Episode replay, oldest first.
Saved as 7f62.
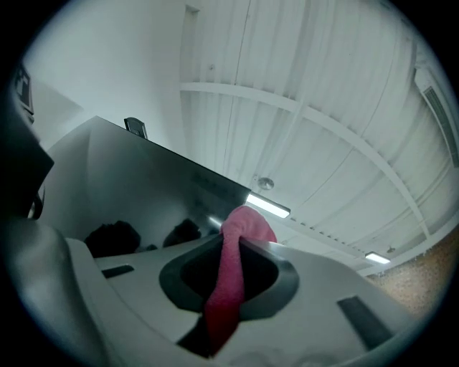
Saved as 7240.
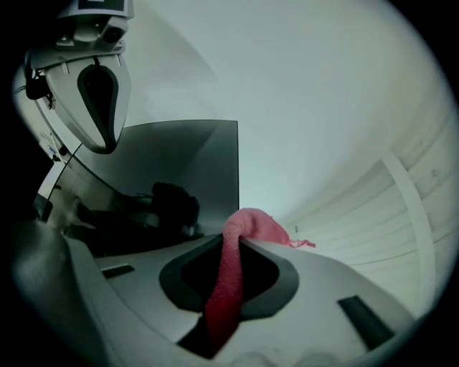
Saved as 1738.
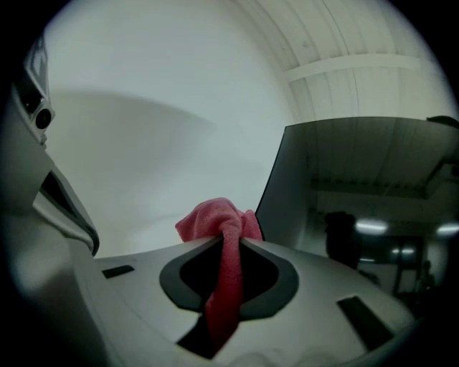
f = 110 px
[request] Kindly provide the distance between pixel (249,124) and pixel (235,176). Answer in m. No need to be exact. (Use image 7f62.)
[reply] 0.9
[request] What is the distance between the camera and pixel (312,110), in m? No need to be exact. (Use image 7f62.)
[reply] 0.8
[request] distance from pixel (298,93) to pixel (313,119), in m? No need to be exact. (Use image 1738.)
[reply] 0.4
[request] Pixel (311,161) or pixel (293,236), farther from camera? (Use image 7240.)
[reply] pixel (293,236)
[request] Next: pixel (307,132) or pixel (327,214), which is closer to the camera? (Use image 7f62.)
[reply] pixel (307,132)
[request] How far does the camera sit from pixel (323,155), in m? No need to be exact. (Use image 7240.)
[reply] 0.5
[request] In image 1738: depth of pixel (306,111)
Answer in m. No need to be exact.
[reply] 1.0
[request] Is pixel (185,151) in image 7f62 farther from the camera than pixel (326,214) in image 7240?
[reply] Yes.
